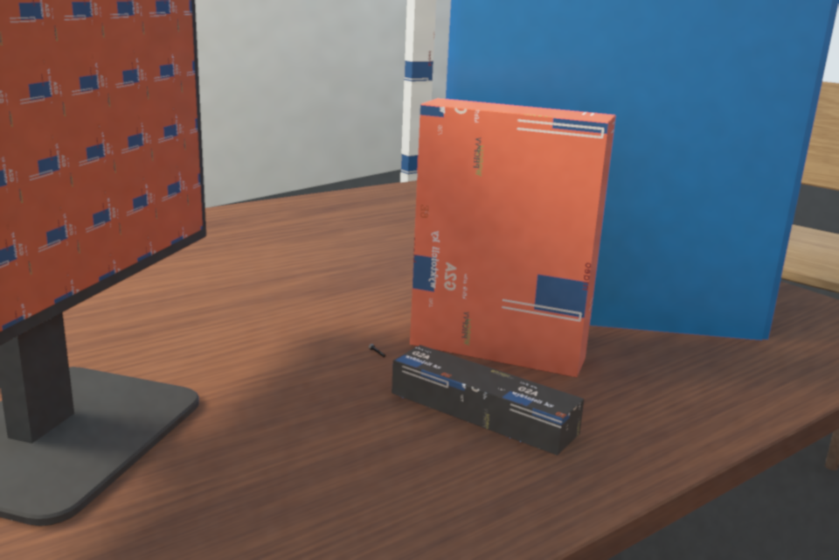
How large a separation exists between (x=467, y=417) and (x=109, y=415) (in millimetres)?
332

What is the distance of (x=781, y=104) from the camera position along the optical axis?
2.964ft

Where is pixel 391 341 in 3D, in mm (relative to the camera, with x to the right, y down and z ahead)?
(-33, 72, 947)

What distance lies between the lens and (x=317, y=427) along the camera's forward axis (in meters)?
0.759

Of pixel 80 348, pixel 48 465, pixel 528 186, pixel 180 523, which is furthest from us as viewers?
pixel 80 348

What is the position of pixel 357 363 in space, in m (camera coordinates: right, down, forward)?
(-0.068, 0.091, 0.889)

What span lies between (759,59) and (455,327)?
44.6cm

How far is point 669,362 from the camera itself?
92.6 centimetres

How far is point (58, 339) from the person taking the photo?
2.324ft

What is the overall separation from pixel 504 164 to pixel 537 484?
0.326 m

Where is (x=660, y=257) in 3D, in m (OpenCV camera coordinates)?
(0.291, -0.027, 0.979)

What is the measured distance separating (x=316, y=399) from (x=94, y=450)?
0.213 meters

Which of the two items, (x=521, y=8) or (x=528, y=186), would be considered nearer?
(x=528, y=186)

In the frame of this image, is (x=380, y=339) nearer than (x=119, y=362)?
No

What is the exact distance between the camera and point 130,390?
0.789m

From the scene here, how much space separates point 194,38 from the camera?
83.4cm

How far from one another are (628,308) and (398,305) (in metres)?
0.291

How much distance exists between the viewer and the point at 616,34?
899 millimetres

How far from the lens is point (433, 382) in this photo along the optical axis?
79.2 cm

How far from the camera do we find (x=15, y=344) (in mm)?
663

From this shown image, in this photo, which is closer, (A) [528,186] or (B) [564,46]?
(A) [528,186]

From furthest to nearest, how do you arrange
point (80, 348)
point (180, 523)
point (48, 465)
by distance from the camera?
point (80, 348)
point (48, 465)
point (180, 523)

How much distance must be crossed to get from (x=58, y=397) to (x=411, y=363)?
1.065ft
